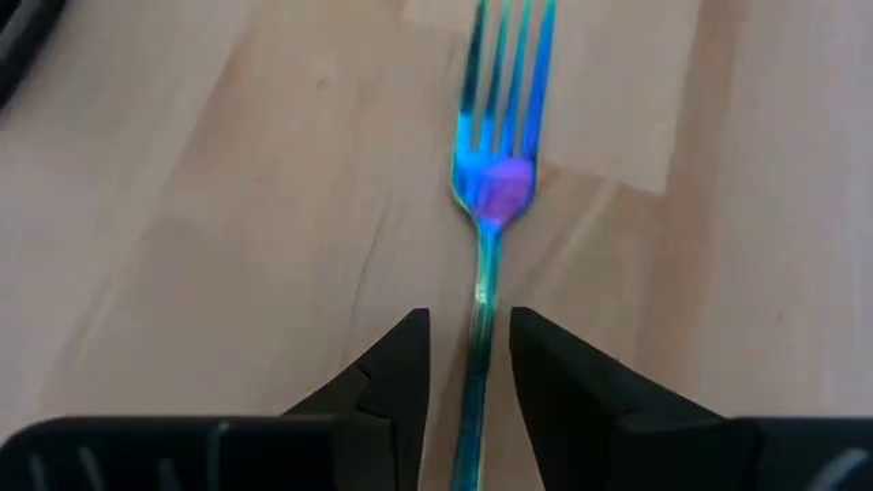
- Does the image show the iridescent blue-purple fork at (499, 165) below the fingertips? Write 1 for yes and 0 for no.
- 0
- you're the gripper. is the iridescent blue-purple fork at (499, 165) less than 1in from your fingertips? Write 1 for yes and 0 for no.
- 0
